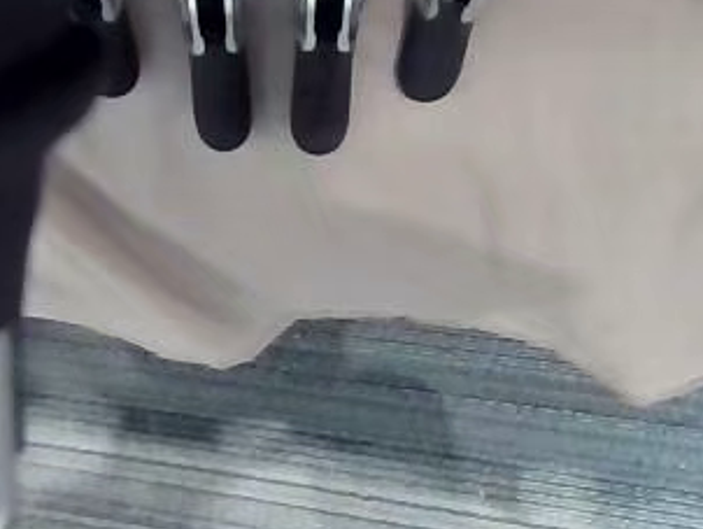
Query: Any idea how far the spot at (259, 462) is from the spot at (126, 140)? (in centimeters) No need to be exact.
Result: Around 43 centimeters
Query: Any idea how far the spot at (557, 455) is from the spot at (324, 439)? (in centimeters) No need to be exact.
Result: Around 17 centimeters
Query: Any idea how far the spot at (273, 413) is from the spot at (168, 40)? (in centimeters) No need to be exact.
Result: Around 45 centimeters
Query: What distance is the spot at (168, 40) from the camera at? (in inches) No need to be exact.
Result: Around 5 inches
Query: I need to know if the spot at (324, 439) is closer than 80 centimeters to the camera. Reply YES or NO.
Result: YES
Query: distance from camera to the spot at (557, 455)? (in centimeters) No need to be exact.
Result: Around 53 centimeters
